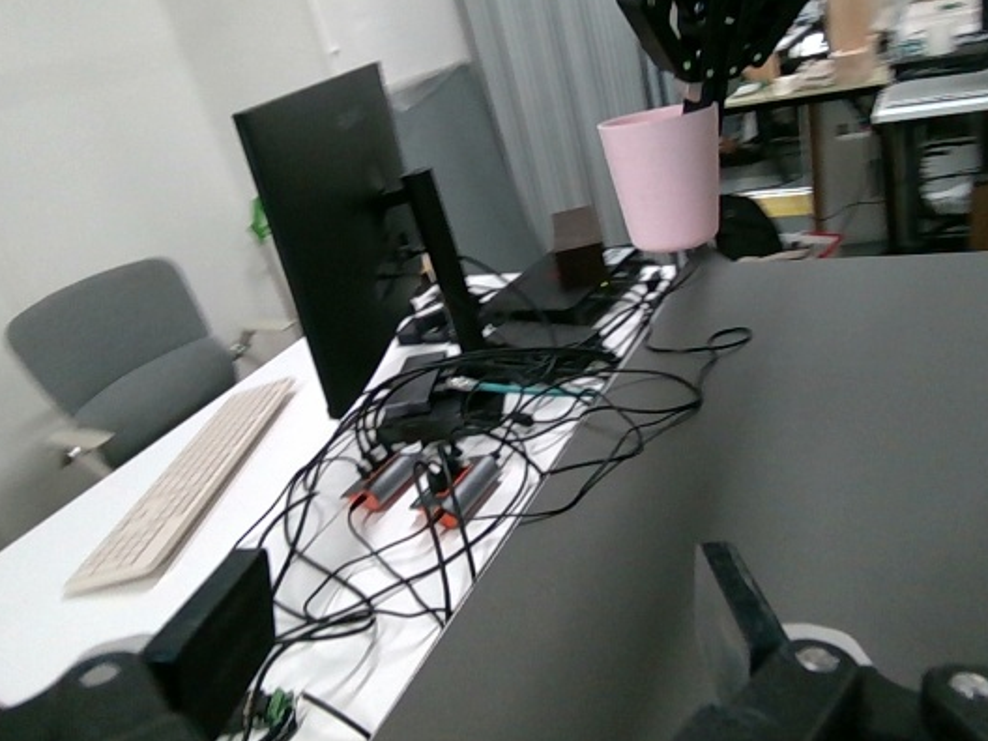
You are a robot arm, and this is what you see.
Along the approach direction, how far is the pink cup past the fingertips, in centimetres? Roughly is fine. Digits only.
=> 33
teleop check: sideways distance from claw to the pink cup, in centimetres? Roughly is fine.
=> right 10
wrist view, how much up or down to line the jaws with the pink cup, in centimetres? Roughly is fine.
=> up 14
